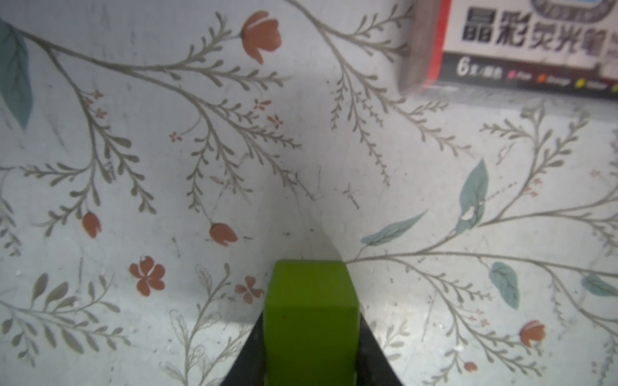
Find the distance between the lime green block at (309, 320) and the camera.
6.6 cm
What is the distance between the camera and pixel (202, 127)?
8.7 cm
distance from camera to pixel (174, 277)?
9.7 cm
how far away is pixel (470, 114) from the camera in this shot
8.4 cm
